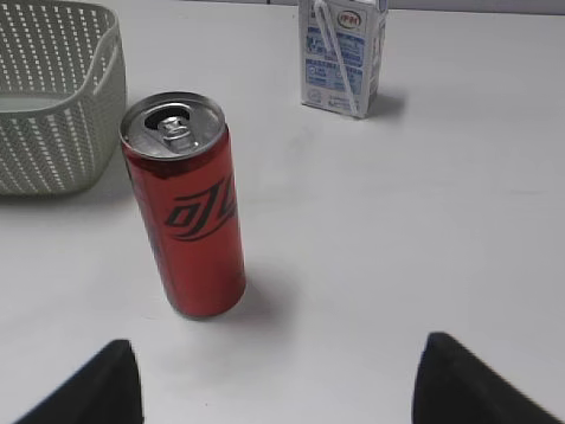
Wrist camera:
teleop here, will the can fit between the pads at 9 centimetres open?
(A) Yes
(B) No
(A)
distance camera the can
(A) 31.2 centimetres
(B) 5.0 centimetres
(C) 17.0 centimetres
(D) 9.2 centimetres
(A)
